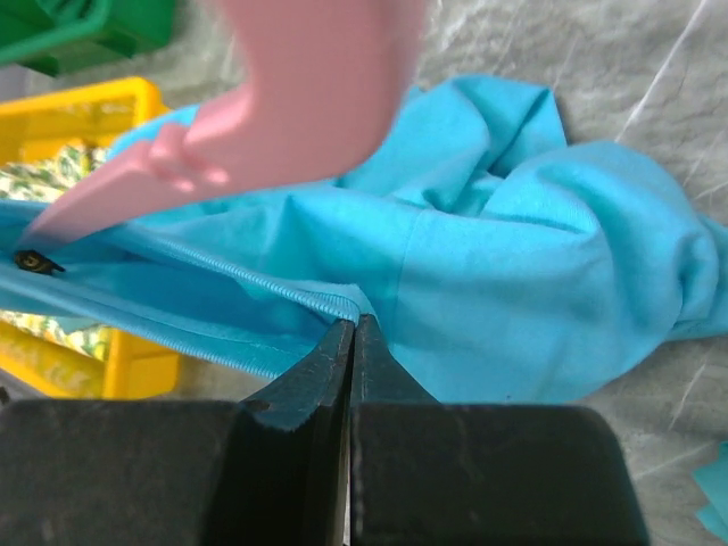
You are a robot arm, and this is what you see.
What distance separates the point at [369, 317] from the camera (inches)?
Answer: 5.4
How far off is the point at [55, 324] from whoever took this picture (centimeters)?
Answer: 42.5
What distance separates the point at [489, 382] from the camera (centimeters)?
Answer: 17.8
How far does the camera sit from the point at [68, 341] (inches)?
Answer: 16.2
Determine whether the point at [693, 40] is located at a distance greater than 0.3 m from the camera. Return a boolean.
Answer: False
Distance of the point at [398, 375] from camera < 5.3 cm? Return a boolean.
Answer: False
